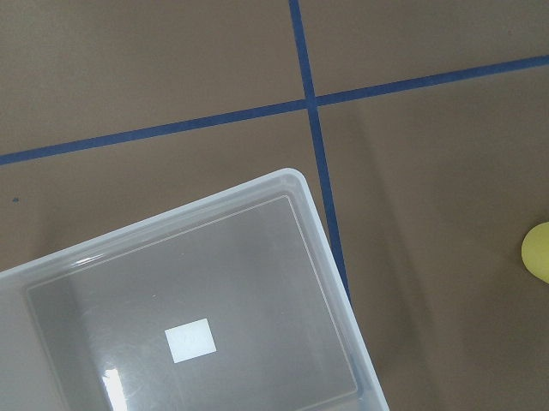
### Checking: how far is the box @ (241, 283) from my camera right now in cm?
40.5

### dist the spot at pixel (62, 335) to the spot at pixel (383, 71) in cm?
42.5

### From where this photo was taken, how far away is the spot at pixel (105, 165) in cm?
41.1

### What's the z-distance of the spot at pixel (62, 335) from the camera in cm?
41.2

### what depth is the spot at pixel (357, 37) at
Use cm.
40.1

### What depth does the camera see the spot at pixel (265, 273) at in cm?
40.4

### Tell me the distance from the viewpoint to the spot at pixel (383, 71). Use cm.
40.0

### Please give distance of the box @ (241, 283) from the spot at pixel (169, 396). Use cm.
13.8

